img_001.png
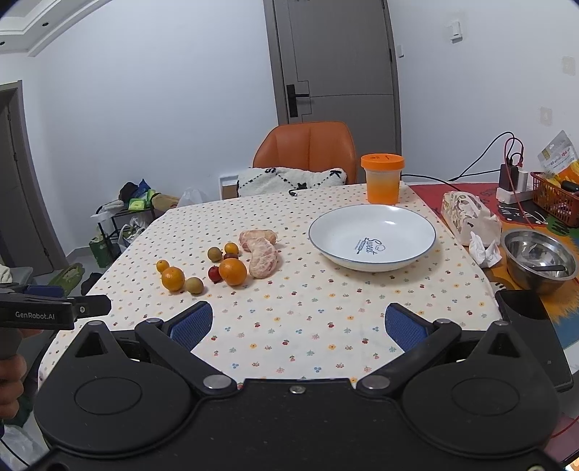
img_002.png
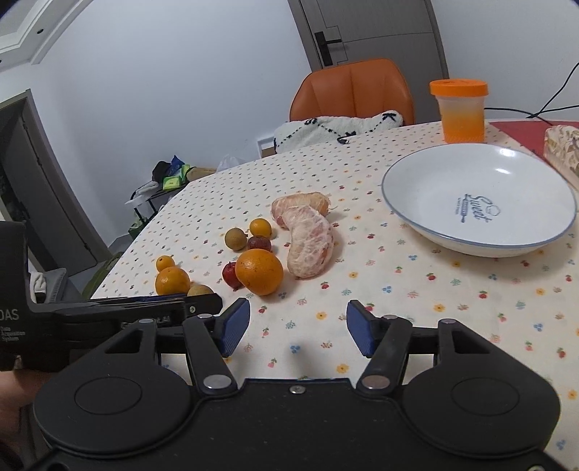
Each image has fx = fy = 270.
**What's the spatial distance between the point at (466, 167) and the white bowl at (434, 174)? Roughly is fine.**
0.05 m

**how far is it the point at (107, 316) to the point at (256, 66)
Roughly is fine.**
1.76 m

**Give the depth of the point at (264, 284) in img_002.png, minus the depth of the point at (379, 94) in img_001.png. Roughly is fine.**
-1.43 m

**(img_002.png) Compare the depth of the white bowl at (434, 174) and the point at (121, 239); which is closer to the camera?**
the white bowl at (434, 174)

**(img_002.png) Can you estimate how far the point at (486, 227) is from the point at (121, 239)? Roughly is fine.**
2.96 m

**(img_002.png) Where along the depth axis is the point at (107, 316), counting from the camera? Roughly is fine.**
0.12 m

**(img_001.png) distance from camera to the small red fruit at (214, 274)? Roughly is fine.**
0.40 m

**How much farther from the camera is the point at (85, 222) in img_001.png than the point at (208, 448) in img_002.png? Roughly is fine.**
2.01 m

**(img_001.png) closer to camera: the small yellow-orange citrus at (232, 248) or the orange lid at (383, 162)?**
the small yellow-orange citrus

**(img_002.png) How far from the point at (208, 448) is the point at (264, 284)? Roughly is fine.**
0.18 m

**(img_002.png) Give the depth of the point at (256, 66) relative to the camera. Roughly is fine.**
1.45 m

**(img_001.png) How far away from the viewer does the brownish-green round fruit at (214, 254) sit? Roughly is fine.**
0.45 m

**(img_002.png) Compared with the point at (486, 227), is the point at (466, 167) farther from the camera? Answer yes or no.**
yes

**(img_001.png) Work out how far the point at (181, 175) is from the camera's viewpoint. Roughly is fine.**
1.90 m

